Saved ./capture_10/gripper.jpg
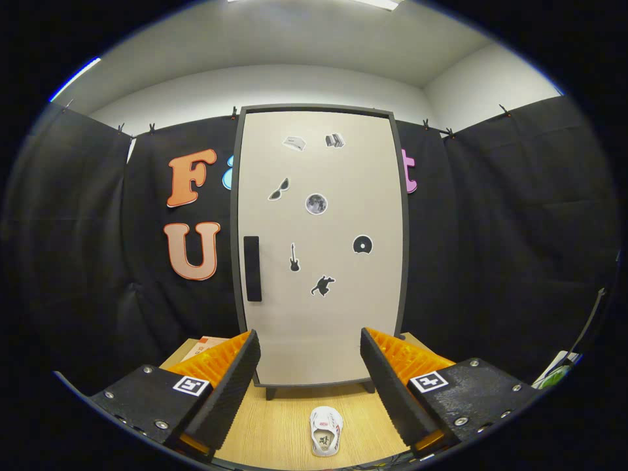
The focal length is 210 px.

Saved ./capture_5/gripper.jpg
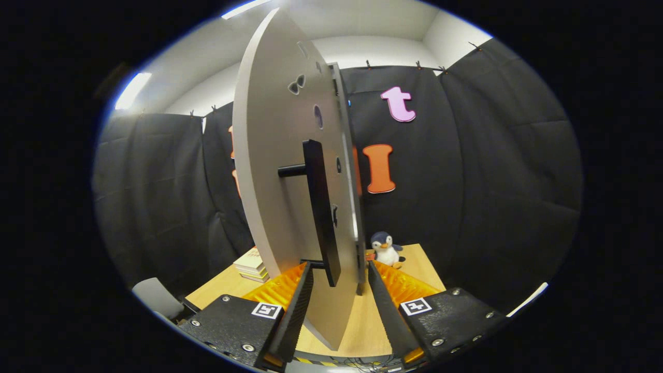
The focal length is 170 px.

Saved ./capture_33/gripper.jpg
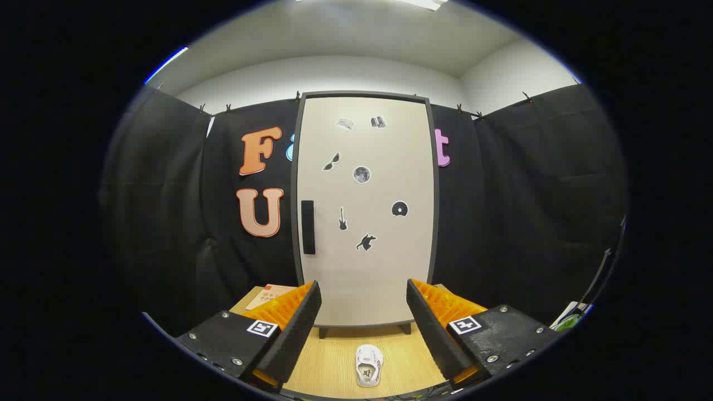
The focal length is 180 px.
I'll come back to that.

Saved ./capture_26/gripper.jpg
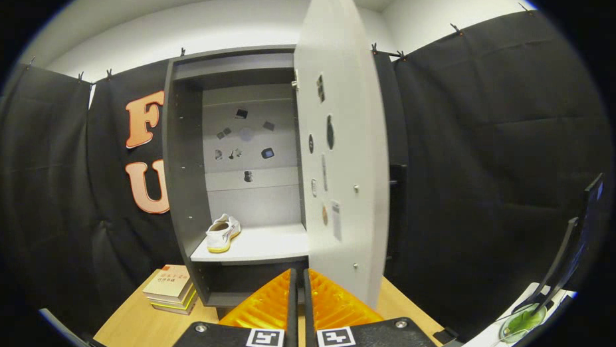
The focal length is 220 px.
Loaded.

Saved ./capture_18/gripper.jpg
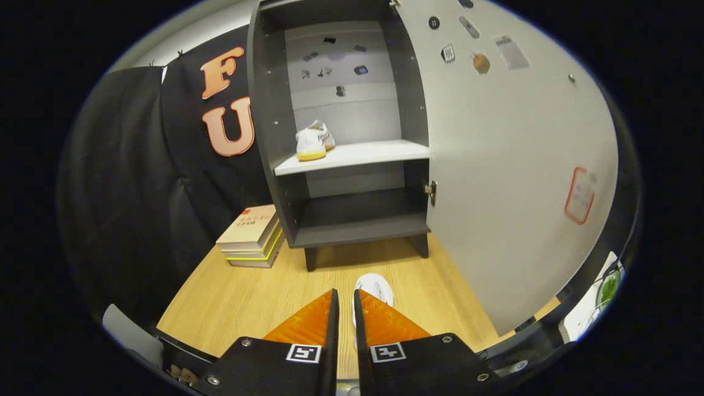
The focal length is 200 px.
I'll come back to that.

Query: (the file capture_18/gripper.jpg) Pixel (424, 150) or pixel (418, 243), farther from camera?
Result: Pixel (418, 243).
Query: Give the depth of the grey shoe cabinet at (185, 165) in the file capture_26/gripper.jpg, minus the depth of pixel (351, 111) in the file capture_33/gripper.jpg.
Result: 6.5 inches.
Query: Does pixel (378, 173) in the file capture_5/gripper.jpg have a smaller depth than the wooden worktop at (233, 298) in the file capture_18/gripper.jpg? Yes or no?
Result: No.
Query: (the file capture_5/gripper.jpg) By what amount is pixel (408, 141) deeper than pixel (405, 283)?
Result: Approximately 28.5 inches.
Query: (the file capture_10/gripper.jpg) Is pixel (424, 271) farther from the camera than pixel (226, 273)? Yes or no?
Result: Yes.
